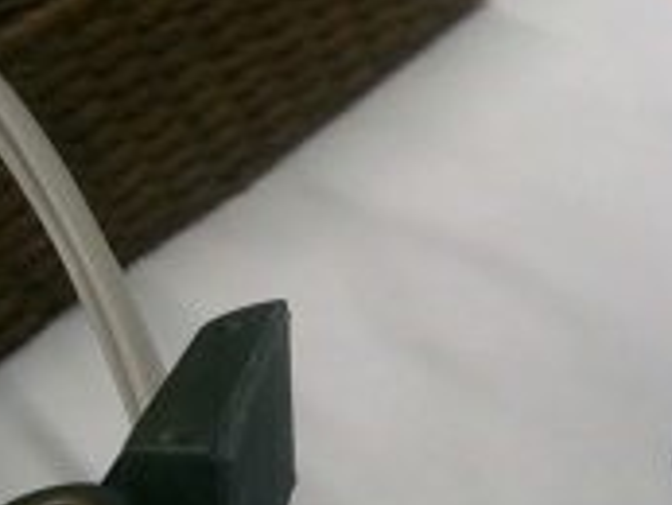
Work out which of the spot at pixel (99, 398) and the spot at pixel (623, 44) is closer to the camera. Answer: the spot at pixel (99, 398)
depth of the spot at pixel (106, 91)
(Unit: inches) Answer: 14.8 inches
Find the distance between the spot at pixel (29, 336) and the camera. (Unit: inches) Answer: 15.6 inches
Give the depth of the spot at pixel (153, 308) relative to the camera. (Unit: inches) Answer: 15.2 inches
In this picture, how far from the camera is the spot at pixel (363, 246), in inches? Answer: 14.6 inches
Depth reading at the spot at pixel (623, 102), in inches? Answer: 15.0 inches
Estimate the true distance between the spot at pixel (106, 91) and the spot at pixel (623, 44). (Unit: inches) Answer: 9.5 inches
